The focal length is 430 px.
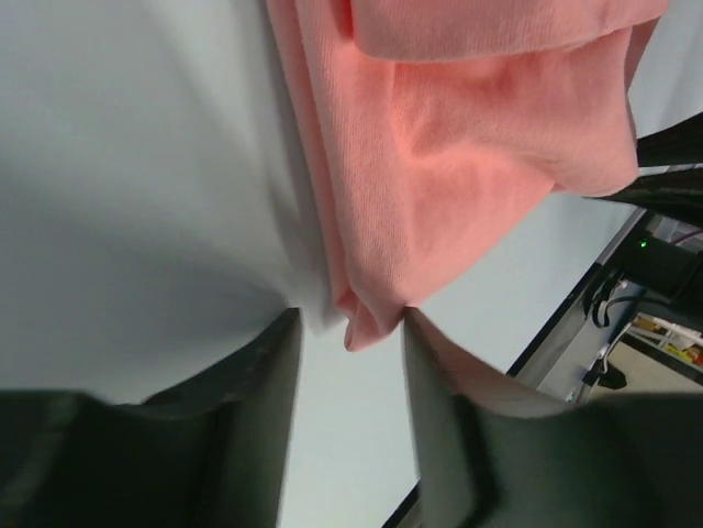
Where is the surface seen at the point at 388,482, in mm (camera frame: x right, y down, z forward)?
(27, 172, 322)

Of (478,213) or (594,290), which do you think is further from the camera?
(594,290)

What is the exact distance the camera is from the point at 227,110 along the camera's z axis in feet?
0.333

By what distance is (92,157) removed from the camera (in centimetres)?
8.6

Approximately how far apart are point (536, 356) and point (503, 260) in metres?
0.249

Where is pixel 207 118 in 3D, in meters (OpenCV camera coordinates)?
(-0.034, -0.032, 0.099)

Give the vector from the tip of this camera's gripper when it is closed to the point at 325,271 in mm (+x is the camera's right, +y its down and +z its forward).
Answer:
(-8, -13, 5)

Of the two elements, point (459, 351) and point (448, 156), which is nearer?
point (459, 351)

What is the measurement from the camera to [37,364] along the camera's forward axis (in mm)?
98

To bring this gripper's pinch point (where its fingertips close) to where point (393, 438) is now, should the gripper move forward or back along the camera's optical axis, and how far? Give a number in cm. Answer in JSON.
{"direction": "forward", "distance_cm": 13.4}

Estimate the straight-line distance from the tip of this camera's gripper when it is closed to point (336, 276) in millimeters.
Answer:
13

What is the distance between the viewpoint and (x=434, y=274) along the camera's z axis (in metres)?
0.145

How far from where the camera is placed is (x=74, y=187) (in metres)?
0.086

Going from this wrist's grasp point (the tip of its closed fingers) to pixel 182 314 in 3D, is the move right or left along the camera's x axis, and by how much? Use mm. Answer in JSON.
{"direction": "left", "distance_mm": 46}

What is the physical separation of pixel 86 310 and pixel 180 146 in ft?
0.146

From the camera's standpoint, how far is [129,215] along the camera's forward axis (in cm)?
9.7

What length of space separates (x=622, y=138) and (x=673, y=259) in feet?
1.456

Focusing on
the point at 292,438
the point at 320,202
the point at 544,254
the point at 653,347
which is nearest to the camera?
the point at 320,202

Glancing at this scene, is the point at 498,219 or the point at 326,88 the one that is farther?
the point at 498,219

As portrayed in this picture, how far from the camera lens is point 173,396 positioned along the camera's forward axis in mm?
74

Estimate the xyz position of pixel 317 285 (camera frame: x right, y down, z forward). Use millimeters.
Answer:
(-13, 10, 155)

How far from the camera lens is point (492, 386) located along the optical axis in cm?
8.0

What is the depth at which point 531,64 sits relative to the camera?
0.416ft

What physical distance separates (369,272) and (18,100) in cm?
8.9

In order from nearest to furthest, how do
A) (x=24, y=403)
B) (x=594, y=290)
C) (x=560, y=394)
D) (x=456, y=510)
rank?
(x=24, y=403) → (x=456, y=510) → (x=594, y=290) → (x=560, y=394)

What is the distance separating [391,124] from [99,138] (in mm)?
68

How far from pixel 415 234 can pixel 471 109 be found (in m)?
0.039
